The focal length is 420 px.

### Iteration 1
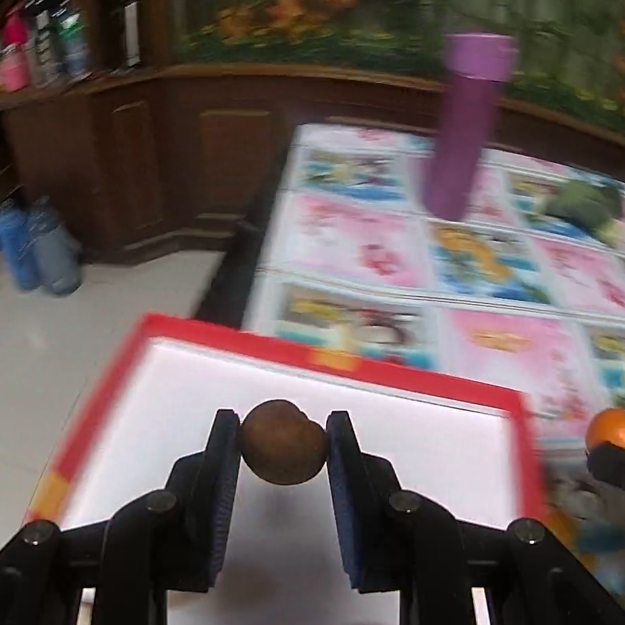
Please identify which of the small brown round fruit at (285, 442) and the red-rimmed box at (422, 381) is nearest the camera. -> small brown round fruit

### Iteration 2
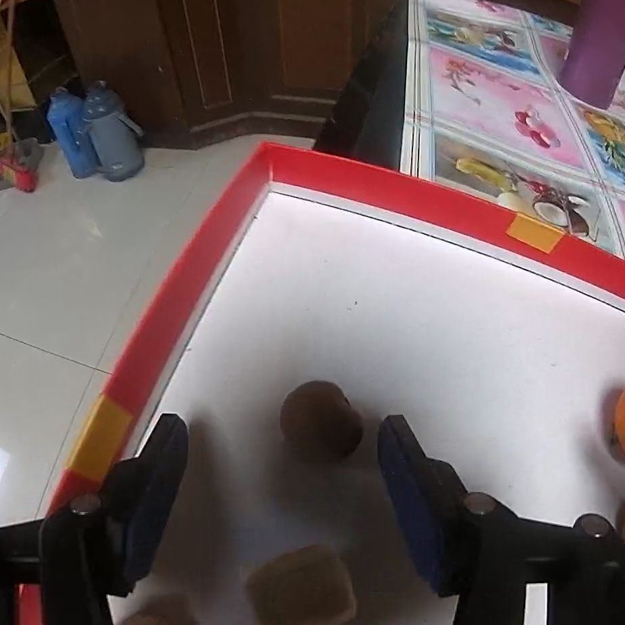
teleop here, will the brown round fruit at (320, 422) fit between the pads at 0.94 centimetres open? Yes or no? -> No
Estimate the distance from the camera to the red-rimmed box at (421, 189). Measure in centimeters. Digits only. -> 16.1
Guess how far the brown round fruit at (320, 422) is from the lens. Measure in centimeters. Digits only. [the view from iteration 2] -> 11.5
